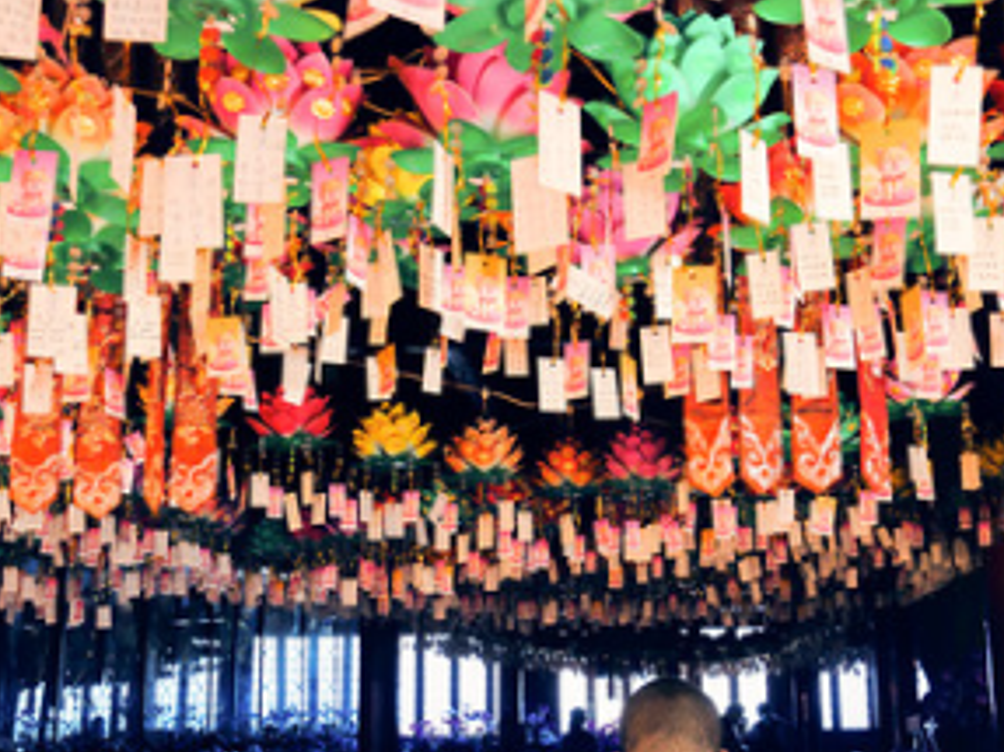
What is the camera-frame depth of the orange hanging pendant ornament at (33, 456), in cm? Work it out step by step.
Opposite edges: (35, 414), (35, 514)
Real size parallel to the image plane ≈ 35.1 cm
Apparent size = 514 − 414 = 100 px
Focal length ≈ 1150 px
Depth = focal length × real size / apparent size = 1150 × 35.1 / 100 = 403.6 cm
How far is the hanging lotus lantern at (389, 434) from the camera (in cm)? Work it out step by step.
Opposite edges: (352, 443), (437, 443)
Real size parallel to the image plane ≈ 36.6 cm
Apparent size = 437 − 352 = 85 px
Depth = focal length × real size / apparent size = 1150 × 36.6 / 85 = 495.2 cm
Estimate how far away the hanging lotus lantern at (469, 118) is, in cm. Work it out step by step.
Opposite edges: (380, 124), (535, 124)
Real size parallel to the image plane ≈ 29.6 cm
Apparent size = 535 − 380 = 155 px
Depth = focal length × real size / apparent size = 1150 × 29.6 / 155 = 219.6 cm
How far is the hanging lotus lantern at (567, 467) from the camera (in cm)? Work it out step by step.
Opposite edges: (536, 467), (599, 467)
Real size parallel to the image plane ≈ 31.1 cm
Apparent size = 599 − 536 = 63 px
Depth = focal length × real size / apparent size = 1150 × 31.1 / 63 = 567.7 cm
